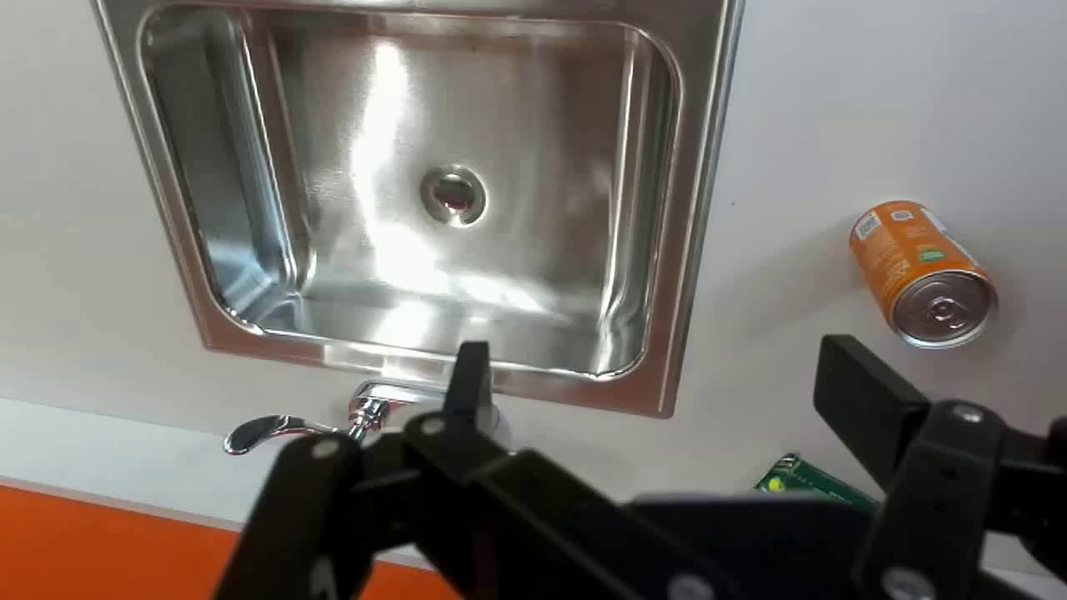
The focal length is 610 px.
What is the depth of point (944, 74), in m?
0.380
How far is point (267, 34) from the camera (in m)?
0.547
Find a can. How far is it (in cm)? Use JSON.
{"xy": [928, 280], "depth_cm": 34.4}
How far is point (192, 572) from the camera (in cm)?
57.2
